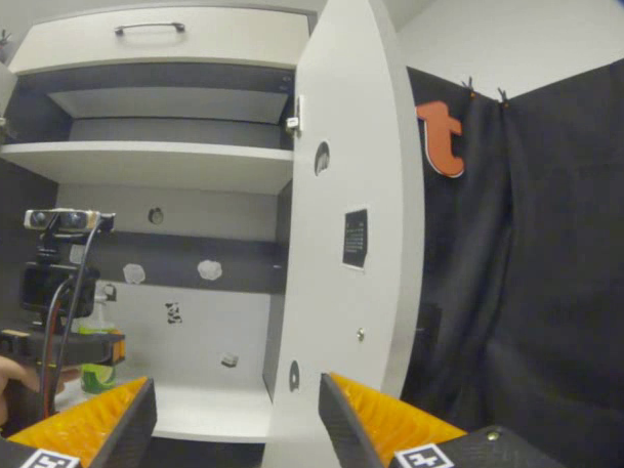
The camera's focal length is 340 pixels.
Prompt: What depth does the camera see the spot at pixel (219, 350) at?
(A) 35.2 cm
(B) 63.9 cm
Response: B

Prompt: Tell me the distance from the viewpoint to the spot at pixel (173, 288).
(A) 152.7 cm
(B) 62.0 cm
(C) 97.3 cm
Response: B

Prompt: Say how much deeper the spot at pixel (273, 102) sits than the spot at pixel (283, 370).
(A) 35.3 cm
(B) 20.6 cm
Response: B

